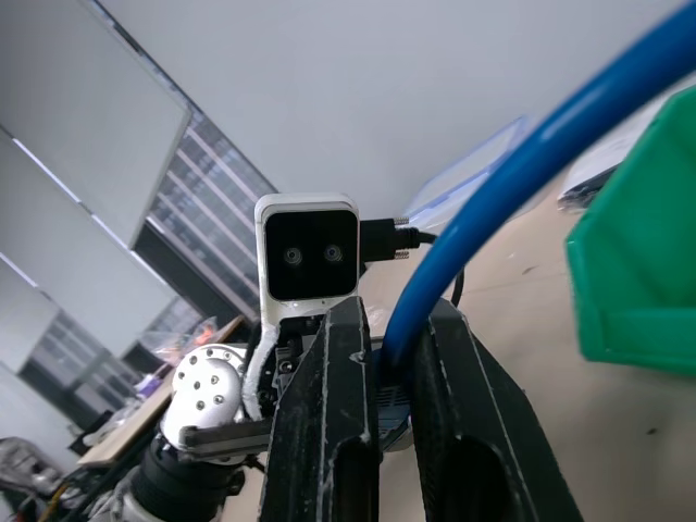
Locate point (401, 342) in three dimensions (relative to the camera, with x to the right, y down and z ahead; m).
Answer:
(0.010, 0.014, 0.074)

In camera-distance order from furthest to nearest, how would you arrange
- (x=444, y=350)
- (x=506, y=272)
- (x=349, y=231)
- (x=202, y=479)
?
1. (x=506, y=272)
2. (x=202, y=479)
3. (x=349, y=231)
4. (x=444, y=350)

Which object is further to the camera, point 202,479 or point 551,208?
point 551,208

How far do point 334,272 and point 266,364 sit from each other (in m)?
0.06

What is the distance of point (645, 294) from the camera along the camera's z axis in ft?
0.69

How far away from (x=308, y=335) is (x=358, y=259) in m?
0.04

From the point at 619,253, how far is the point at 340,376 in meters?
0.20

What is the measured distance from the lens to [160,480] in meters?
0.26

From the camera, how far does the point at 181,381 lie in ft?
0.88

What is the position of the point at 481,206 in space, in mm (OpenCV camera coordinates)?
(19, -7, 58)

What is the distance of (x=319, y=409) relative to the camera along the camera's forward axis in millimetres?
62

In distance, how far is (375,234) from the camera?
19.9 cm

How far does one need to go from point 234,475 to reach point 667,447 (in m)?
0.24

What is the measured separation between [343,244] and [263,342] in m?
0.06

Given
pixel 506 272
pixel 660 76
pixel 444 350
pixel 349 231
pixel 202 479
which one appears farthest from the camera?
pixel 506 272

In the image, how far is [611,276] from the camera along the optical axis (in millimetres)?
208

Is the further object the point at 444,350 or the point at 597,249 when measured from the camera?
the point at 597,249

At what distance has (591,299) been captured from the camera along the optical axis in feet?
0.66

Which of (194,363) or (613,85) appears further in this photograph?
(194,363)

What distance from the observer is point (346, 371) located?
6.7cm

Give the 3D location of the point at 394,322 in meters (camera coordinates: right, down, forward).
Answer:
(0.009, 0.010, 0.073)

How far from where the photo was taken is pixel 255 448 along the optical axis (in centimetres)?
18.1
